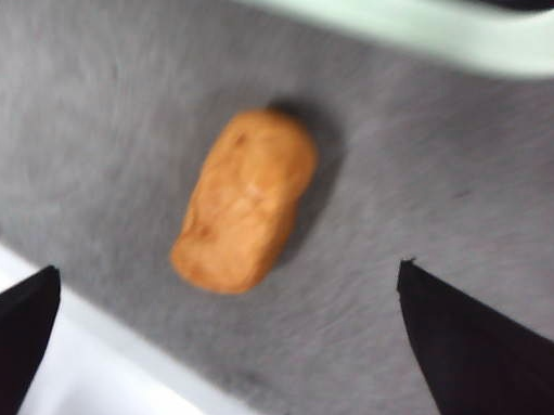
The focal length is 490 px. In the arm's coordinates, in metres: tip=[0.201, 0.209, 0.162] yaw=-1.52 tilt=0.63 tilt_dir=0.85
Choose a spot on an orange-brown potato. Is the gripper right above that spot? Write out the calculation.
Orange-brown potato: pixel (259, 165)
Where the gripper would land: (352, 236)
Error right in the image ≈ -0.029 m
Error up in the image ≈ 0.033 m
Image right, in the arm's axes = (cos(yaw), sin(yaw)) = (cos(-1.52), sin(-1.52)) = (0.051, -0.999)
Image up, in the arm's axes = (-sin(yaw), cos(yaw)) = (0.999, 0.051)
Move = error right × image right + error up × image up = -0.029 × (0.051, -0.999) + 0.033 × (0.999, 0.051) = (0.031, 0.031) m
Target = tip + move = (0.201, 0.209) + (0.031, 0.031) = (0.232, 0.240) m
Length of the move = √(0.031² + 0.031²) = 0.044 m
Lined up (within 0.02 m)? 0.044 ≥ 0.02, so no
